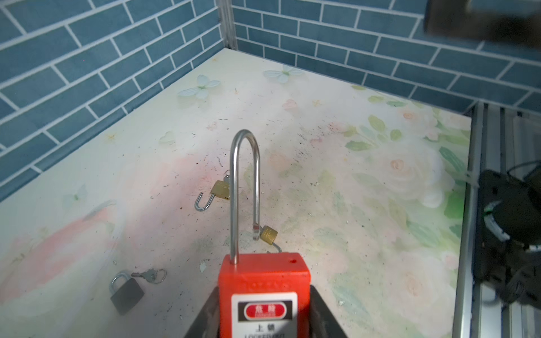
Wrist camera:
Along the camera's viewing axis, the white label at <265, 315> is 3.1 in out.
Along the camera's viewing axis, point <277, 247> is 11.4 in out.
Along the camera's viewing axis, point <403, 260> is 10.7 in out.
Along the camera's viewing axis, point <73, 272> is 11.2 in out.
